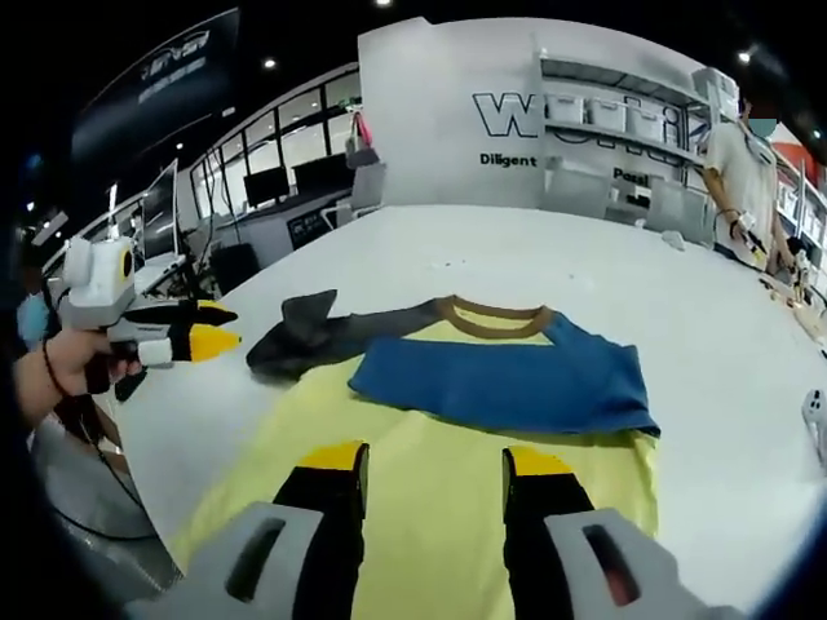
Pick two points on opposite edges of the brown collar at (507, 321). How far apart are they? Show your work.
Real size ~ 13.3 cm
Edges: (440, 313), (547, 326)
Size in the image = sqrt((547 - 440)**2 + (326 - 313)**2) = 108 px
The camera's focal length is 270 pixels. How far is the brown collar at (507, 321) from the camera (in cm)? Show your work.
Distance from the camera = focal length * real size / size in the image = 270 * 13.3 / 108 = 33.2 cm
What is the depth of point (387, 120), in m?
2.14
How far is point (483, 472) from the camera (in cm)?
17.7
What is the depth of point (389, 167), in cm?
245.4
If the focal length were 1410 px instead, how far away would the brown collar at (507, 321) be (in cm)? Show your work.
Distance from the camera = focal length * real size / size in the image = 1410 * 13.3 / 108 = 173.6 cm
